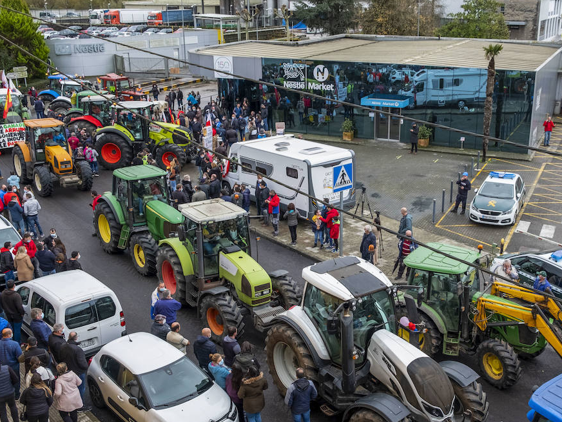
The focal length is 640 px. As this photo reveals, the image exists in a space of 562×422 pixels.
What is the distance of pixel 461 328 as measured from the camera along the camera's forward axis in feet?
37.7

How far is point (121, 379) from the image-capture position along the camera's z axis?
10188 mm

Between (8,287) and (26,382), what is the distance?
2.48 meters

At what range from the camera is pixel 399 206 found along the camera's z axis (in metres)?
21.5

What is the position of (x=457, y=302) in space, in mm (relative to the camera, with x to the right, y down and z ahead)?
(3223, 1678, 11423)

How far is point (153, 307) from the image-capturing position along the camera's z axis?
12.5 metres

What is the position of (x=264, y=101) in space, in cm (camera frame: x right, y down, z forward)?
(-79, -550, 3285)

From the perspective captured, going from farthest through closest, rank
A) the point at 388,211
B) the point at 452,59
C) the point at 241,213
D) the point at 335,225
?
1. the point at 452,59
2. the point at 388,211
3. the point at 335,225
4. the point at 241,213

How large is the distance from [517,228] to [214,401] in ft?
42.1

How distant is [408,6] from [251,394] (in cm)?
4480

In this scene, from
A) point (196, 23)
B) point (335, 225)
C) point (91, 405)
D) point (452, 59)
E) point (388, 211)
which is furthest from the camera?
point (196, 23)

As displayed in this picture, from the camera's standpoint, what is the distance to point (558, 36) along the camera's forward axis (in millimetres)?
73577

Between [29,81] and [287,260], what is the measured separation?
3704cm

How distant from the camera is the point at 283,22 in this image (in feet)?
247

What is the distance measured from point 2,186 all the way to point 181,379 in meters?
15.6

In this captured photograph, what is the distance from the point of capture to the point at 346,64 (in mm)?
30368

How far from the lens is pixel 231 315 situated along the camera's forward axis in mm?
12404

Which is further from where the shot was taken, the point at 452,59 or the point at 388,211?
the point at 452,59

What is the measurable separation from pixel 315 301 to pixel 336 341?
0.74 metres

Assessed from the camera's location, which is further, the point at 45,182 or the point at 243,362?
the point at 45,182

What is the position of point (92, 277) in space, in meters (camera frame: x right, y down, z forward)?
(-3.65, 1.31, 12.78)

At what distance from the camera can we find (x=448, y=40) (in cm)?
3823
